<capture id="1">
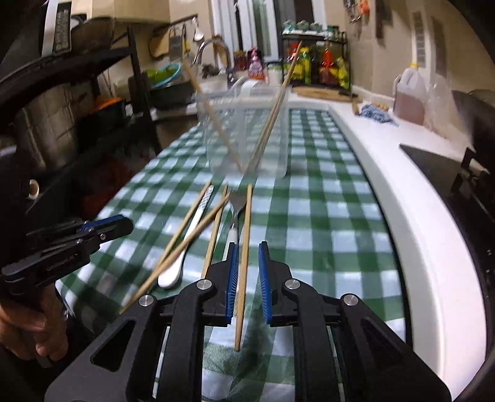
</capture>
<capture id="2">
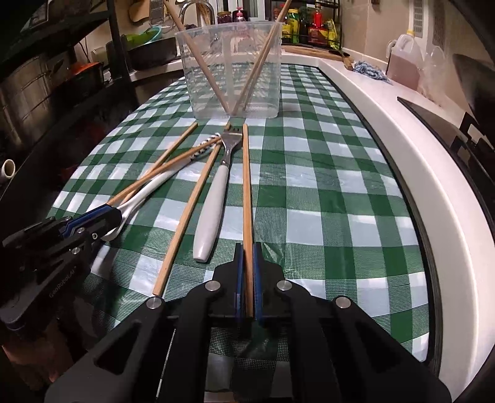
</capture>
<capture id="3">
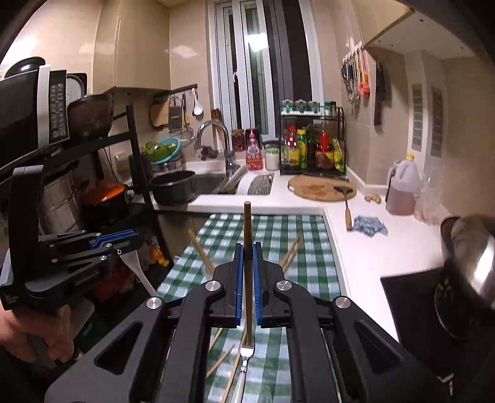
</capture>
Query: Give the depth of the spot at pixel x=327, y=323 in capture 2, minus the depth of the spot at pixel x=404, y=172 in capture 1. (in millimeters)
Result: -159
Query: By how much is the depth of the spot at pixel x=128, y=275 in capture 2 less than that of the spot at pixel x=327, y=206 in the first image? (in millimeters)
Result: 134
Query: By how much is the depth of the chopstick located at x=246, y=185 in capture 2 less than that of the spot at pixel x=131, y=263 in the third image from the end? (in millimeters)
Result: 32
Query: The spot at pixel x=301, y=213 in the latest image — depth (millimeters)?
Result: 764
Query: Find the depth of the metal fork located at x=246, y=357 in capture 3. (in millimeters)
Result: 284
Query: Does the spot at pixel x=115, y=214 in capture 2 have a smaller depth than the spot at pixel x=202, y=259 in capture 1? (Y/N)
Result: Y
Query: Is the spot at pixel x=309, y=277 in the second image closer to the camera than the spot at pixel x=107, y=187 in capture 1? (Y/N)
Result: Y
